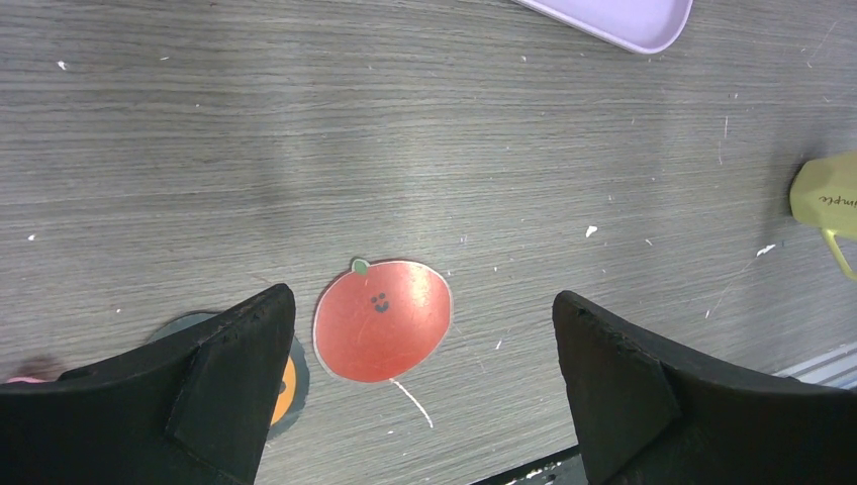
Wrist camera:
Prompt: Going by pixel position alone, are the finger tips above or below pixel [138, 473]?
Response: Above

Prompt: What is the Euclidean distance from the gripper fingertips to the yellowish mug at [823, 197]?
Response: Around 42.4 centimeters

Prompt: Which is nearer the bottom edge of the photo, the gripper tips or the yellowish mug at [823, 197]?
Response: The gripper tips

